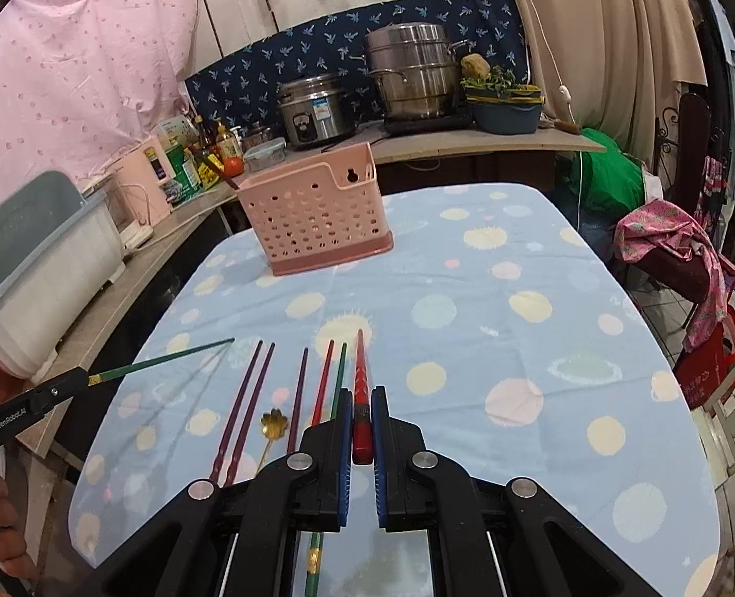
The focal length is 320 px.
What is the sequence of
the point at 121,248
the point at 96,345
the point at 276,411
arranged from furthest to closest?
1. the point at 121,248
2. the point at 96,345
3. the point at 276,411

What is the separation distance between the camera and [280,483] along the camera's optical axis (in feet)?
0.202

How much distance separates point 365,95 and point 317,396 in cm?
126.9

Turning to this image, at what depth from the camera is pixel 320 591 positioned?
14.5cm

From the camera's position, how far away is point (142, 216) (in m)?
0.713

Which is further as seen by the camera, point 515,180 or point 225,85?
point 225,85

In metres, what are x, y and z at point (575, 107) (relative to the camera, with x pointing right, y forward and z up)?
(0.827, 0.901, 0.780)

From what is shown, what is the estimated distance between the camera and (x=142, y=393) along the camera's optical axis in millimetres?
338

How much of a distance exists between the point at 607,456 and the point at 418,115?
38.07 inches

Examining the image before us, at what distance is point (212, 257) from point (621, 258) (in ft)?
3.712

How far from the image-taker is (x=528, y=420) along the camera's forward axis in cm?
21.0

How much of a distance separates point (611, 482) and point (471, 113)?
3.232 ft

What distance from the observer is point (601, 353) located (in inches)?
9.16

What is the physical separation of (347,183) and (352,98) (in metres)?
0.979

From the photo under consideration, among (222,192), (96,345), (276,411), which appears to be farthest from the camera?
(222,192)

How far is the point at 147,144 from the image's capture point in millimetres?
665

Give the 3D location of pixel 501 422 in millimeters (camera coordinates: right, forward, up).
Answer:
(103, 217, -93)

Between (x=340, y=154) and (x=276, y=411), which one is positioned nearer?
(x=276, y=411)

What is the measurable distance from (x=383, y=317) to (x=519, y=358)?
14.8 cm

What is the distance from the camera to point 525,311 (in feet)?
0.967

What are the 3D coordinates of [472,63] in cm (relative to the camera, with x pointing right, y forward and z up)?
(34.7, 80.3, 78.3)

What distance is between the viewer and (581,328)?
0.261 metres

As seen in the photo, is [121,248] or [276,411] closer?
[276,411]
